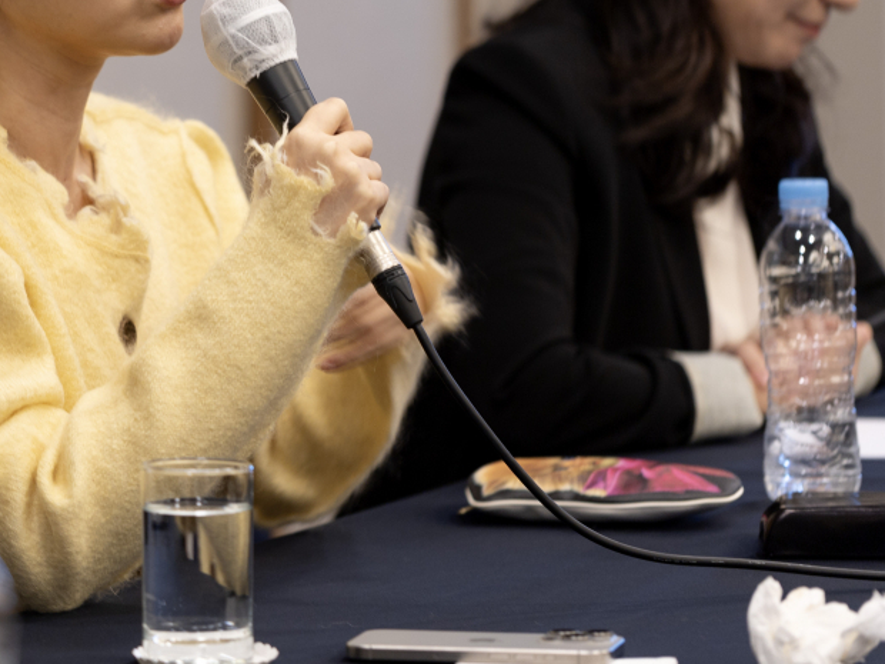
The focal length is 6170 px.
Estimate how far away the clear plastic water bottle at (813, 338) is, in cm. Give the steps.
Edges: (809, 178), (815, 493)
True size ≈ 19.0 cm
Apparent size = √((815 − 809)² + (493 − 178)²) = 315 px
Distance from the camera = focal length × true size ÷ apparent size = 6170 × 19.0 ÷ 315 = 372.2 cm
